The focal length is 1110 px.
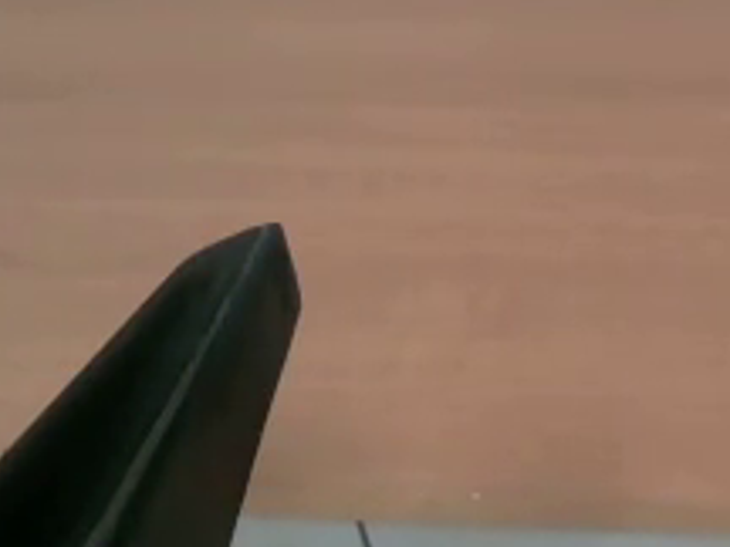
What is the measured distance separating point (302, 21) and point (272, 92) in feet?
0.24

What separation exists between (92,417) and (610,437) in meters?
0.29

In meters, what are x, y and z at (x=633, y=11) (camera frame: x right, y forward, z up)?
(0.148, 0.590, 0.145)

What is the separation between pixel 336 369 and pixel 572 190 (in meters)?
0.14

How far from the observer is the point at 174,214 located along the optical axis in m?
0.51

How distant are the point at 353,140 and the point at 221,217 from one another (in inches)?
2.95

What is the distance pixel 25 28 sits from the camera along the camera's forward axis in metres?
0.66

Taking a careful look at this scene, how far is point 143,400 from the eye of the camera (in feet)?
0.34

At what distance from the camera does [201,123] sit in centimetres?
55.9

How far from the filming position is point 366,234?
1.557 ft

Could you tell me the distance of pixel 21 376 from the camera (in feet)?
1.46

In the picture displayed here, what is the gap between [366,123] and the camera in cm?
54.0

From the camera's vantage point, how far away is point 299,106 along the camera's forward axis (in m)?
0.56

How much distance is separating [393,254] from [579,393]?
0.11 meters

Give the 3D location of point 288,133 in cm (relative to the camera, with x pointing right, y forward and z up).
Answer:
(-3.3, 54.3, 6.6)

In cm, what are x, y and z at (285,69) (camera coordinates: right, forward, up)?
(-3.7, 58.8, 10.5)

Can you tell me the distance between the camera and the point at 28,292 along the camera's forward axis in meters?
0.48

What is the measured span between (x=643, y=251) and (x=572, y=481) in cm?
12.3
